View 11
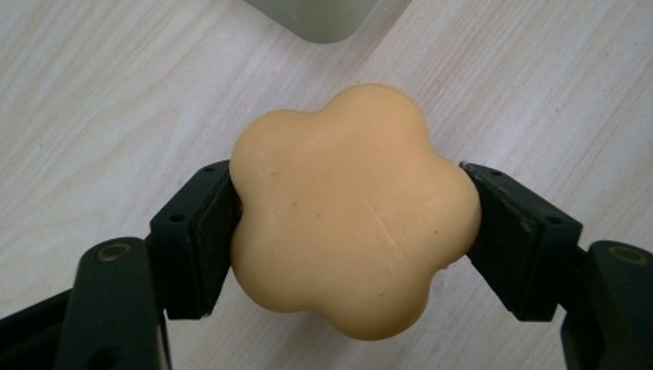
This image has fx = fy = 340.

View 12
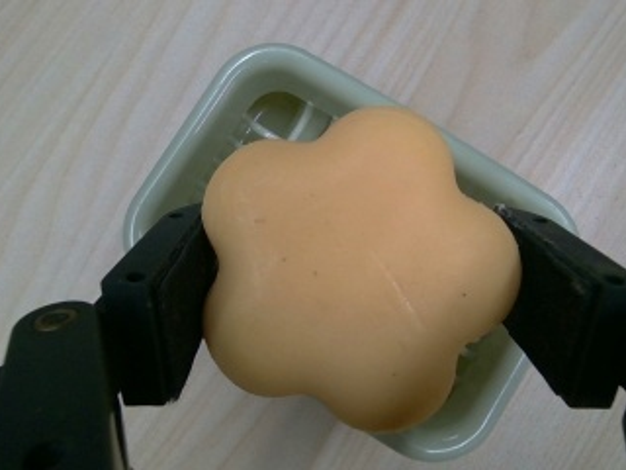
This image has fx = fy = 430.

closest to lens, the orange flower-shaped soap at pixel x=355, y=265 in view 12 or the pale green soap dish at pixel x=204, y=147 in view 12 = orange flower-shaped soap
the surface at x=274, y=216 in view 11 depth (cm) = 7.7
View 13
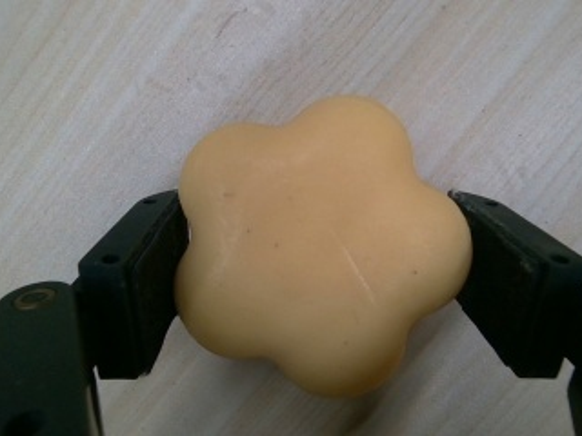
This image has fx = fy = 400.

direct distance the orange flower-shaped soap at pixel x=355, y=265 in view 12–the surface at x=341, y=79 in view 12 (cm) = 7.9
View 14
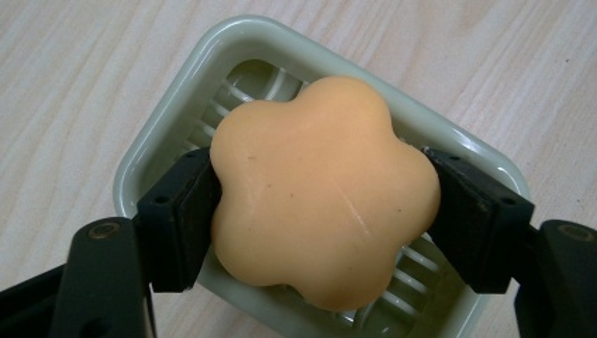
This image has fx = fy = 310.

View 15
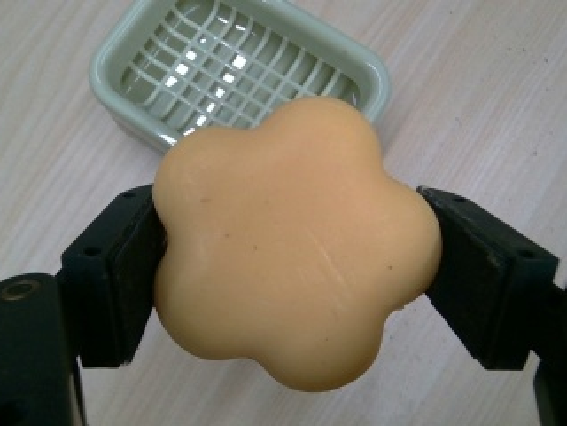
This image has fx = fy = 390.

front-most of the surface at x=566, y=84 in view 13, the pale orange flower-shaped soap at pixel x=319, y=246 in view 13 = pale orange flower-shaped soap at pixel x=319, y=246 in view 13
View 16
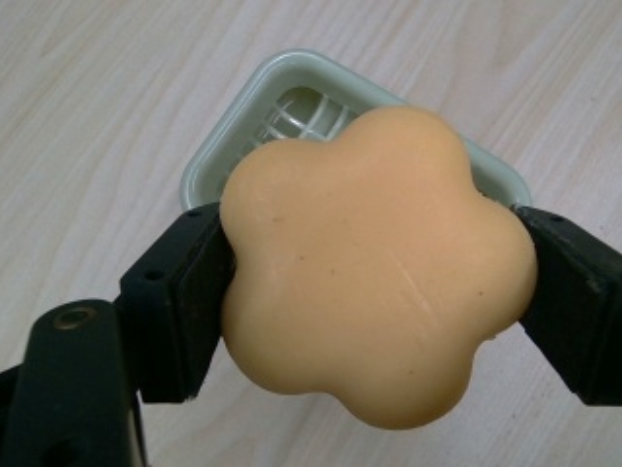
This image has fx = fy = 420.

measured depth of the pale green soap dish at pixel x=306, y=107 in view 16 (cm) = 18.4
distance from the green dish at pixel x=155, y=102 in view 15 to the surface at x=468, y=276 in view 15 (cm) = 15.8
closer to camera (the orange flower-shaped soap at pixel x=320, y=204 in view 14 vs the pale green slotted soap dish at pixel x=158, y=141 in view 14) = orange flower-shaped soap
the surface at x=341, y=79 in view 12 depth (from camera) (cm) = 13.3
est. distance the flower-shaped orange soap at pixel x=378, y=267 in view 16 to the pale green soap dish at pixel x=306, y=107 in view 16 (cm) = 12.5
